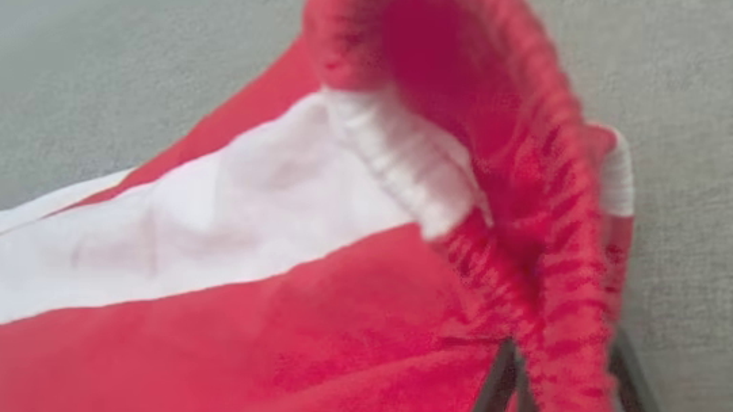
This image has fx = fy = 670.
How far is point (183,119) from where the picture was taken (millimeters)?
265 millimeters
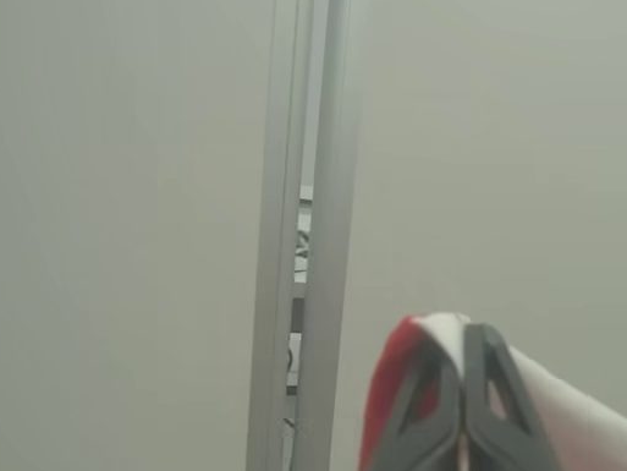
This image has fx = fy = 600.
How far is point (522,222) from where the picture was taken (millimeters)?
551 millimeters
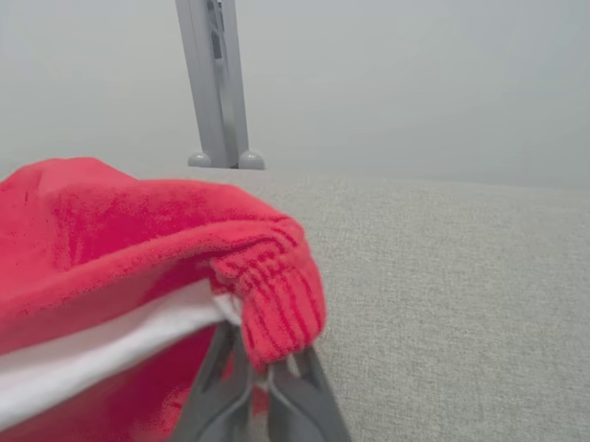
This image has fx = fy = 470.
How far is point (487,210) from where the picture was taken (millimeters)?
340 millimeters
